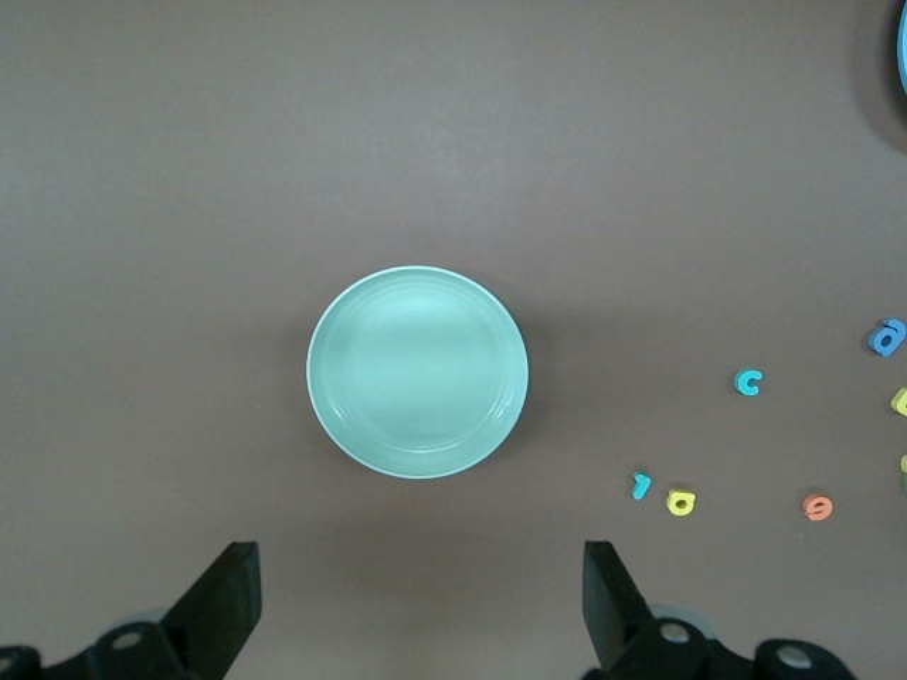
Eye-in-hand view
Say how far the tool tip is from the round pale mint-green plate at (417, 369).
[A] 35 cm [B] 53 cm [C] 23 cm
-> [A] 35 cm
